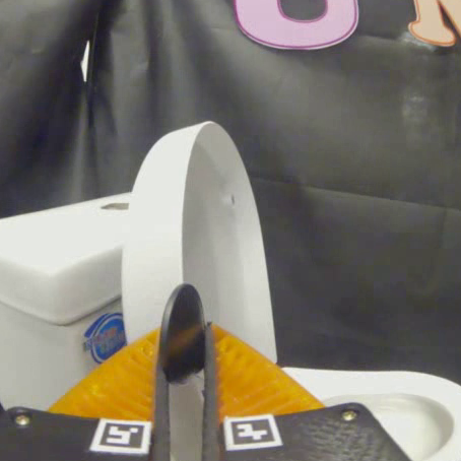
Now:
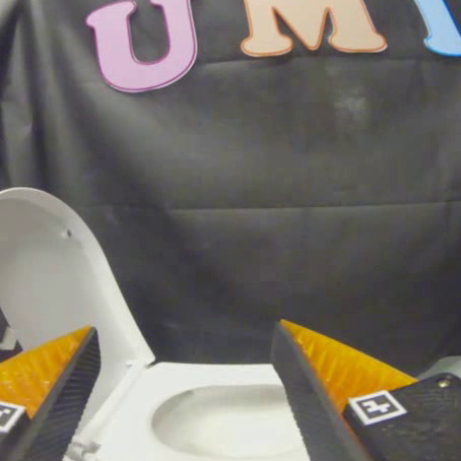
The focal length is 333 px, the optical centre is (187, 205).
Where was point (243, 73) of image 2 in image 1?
[402, 55]
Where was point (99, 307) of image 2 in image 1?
[236, 298]
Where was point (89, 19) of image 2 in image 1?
out of view
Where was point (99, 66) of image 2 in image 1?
[235, 14]
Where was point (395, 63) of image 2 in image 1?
out of view
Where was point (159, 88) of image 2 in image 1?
[310, 50]
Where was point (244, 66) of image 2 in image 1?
[403, 48]
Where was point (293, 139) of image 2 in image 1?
[446, 134]
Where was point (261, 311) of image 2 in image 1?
[378, 314]
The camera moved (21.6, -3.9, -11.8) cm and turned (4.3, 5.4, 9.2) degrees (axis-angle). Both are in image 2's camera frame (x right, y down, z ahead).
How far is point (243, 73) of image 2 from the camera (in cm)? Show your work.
Same point in image 1: (402, 55)
Lens distortion: too large to triangulate
Estimated depth ~ 71.2 cm
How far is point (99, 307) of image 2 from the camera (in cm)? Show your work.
Same point in image 1: (236, 298)
Lens distortion: too large to triangulate
Estimated depth ~ 60.1 cm
